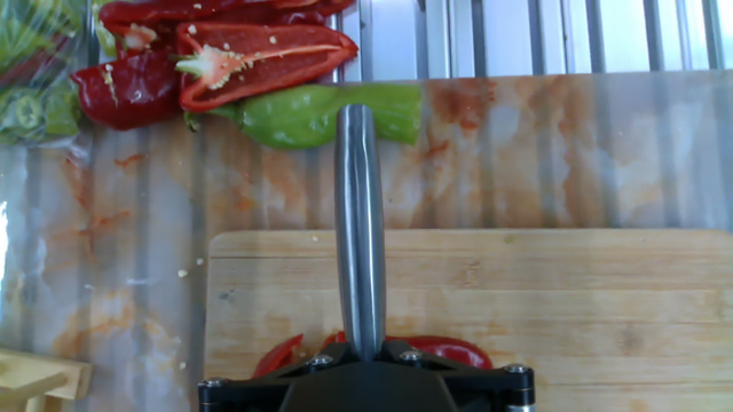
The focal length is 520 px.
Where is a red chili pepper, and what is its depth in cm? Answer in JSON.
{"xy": [128, 87], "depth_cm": 33.4}
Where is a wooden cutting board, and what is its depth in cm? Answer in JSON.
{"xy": [599, 304], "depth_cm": 32.7}
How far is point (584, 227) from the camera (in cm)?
34.8
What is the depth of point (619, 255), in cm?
32.9
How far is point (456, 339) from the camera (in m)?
0.32
